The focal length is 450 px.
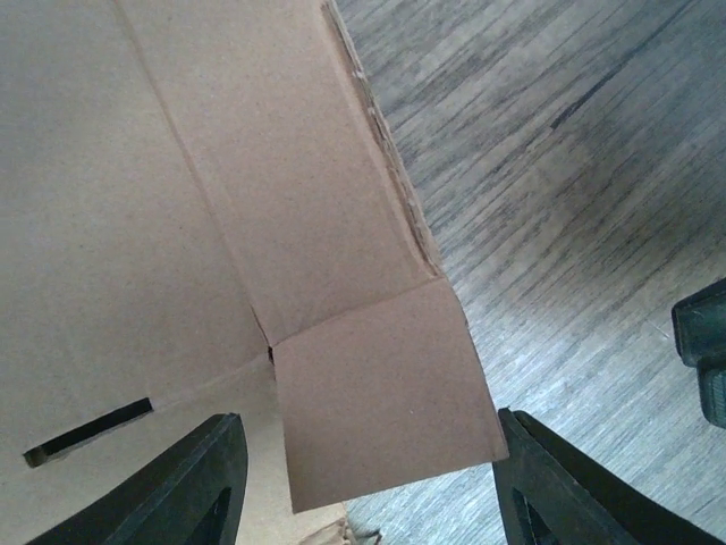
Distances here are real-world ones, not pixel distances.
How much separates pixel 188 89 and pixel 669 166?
0.139 m

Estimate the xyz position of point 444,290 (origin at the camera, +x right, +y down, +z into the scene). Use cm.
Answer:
(1.9, 0.3, 11.0)

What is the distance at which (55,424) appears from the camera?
12.1 cm

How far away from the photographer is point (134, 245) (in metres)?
0.121

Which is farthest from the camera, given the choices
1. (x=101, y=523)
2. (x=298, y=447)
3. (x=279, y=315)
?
(x=279, y=315)

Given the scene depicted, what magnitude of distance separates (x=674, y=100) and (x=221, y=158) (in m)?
0.131

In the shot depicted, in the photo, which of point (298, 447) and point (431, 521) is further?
point (431, 521)

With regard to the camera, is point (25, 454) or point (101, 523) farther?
point (25, 454)

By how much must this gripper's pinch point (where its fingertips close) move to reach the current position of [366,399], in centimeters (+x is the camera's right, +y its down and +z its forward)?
(-0.1, -0.7, 0.5)

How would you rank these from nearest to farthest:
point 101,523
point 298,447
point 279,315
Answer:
point 101,523 → point 298,447 → point 279,315

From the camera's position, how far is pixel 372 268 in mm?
123

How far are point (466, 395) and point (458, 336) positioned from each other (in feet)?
0.045

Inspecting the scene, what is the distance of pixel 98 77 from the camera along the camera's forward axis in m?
0.115

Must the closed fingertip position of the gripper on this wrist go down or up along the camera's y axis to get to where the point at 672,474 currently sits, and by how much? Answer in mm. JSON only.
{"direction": "down", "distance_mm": 27}

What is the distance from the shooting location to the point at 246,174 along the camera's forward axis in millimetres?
122

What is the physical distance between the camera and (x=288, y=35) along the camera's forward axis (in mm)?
120

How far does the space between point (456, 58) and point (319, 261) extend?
0.220 ft

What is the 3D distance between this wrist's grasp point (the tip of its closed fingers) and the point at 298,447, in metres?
0.019

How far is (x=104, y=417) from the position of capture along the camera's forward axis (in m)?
0.123

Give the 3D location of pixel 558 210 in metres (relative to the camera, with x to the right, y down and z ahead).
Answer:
(0.055, -0.019, 0.127)

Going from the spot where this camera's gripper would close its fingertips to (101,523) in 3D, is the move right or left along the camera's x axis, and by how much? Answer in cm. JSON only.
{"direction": "left", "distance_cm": 3.3}

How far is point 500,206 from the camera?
0.410 feet

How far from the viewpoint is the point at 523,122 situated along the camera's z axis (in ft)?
0.406

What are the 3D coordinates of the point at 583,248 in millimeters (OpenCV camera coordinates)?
(63, -8, 129)

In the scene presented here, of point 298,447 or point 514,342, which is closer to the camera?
point 298,447

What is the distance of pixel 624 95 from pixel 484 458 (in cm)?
10.9

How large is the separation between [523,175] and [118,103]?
112 mm
